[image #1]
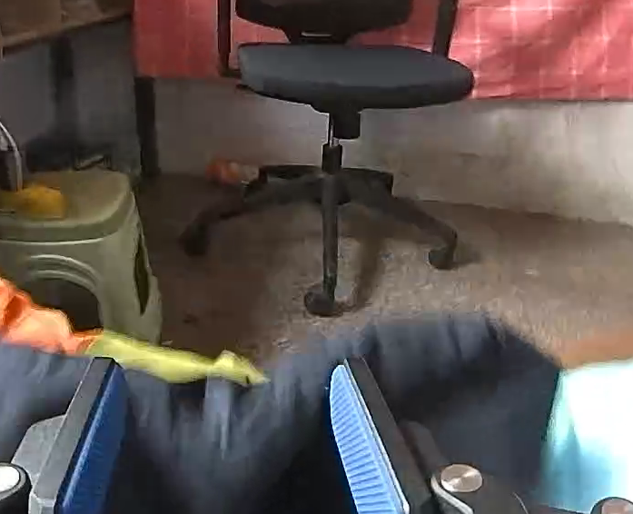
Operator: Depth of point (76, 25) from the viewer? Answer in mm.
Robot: 1117 mm
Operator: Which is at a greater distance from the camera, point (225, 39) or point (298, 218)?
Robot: Point (298, 218)
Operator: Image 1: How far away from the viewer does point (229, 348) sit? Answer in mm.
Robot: 1065 mm
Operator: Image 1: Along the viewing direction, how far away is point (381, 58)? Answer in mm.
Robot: 1156 mm
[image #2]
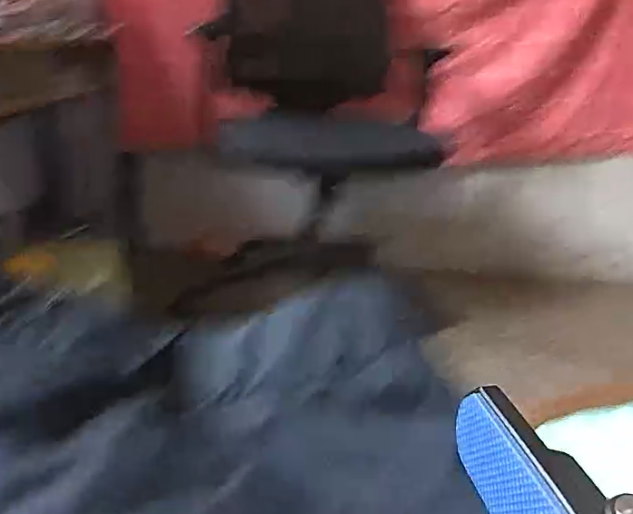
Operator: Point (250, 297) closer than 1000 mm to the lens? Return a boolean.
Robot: False
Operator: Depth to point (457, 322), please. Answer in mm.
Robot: 1460 mm
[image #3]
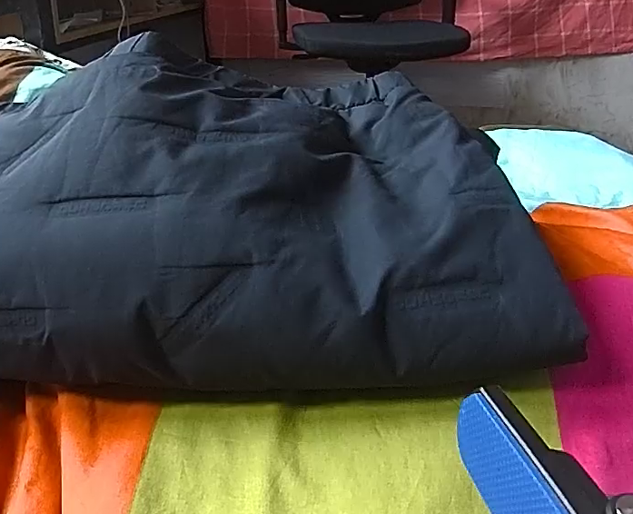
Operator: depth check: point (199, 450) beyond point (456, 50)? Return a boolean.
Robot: False
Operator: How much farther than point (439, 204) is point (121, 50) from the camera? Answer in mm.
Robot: 93 mm
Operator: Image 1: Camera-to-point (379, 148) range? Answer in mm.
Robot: 1647 mm
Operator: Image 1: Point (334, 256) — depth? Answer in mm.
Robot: 1201 mm
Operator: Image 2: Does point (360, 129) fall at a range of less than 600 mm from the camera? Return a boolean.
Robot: False
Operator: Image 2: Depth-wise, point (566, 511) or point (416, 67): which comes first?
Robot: Point (566, 511)
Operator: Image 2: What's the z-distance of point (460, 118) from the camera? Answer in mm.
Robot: 1546 mm
